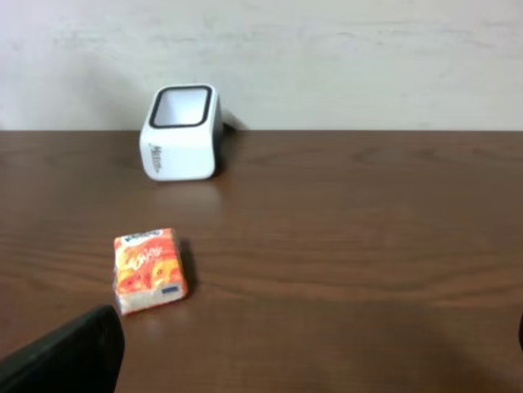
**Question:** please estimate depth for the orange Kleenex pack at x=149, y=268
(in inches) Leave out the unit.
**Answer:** 12

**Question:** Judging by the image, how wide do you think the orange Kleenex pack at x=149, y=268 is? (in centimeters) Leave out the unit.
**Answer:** 5

